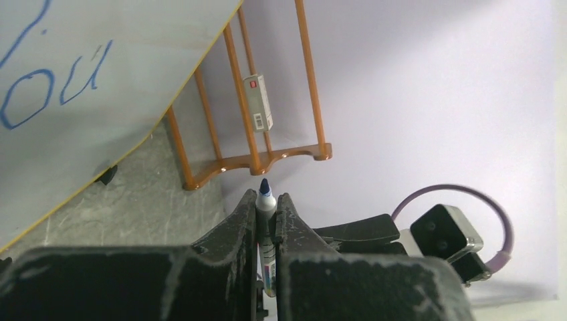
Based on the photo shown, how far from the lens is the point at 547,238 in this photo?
69.1 centimetres

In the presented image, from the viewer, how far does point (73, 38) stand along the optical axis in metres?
0.132

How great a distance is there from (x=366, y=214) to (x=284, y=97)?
1.253 feet

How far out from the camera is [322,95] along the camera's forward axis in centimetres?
76.3

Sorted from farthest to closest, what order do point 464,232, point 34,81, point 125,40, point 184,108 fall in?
1. point 184,108
2. point 464,232
3. point 125,40
4. point 34,81

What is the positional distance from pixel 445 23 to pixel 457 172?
1.192ft

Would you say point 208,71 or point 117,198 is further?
point 208,71

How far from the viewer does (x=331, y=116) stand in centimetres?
76.3

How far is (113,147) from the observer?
337mm

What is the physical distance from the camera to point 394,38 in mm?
714

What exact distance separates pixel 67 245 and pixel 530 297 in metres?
0.982

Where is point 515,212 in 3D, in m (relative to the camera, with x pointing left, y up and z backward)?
(-0.570, -0.124, -0.699)

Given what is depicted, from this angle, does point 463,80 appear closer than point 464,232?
No

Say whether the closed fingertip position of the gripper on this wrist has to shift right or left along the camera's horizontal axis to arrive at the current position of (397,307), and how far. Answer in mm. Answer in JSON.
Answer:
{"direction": "right", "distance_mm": 18}

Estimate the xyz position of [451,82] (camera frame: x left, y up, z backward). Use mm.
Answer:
(-412, 194, -697)

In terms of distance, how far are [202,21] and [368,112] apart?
21.90 inches

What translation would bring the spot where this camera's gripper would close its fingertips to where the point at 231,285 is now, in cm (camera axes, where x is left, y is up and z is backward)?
(0.2, -0.2, 10.4)

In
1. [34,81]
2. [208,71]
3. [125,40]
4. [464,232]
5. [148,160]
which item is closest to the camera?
[34,81]

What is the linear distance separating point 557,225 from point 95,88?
0.946 metres

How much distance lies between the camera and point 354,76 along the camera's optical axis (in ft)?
2.437

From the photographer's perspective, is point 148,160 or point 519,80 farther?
point 519,80

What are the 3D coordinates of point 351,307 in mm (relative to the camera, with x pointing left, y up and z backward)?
(-7, -15, -30)

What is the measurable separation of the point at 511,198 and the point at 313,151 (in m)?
0.505

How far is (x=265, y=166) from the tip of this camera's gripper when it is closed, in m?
0.469

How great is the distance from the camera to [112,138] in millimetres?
307

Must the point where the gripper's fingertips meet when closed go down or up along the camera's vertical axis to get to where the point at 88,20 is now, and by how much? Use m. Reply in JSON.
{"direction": "up", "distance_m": 0.083}

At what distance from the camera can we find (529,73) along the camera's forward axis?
0.662m
